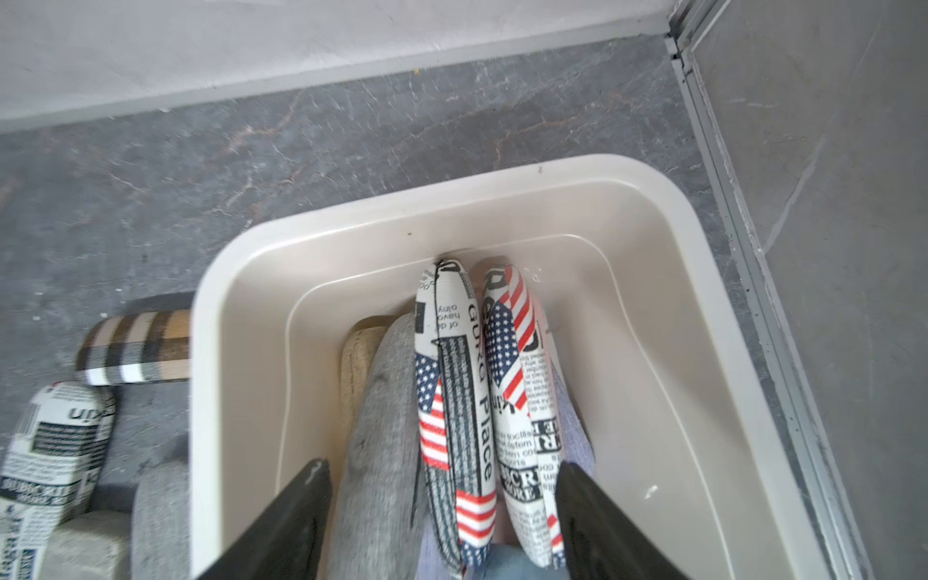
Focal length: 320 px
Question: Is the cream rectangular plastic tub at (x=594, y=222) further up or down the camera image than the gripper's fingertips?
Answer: Up.

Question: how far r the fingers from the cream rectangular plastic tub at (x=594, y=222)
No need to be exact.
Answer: 143mm.

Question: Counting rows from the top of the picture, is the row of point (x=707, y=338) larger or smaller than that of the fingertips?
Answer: Smaller.

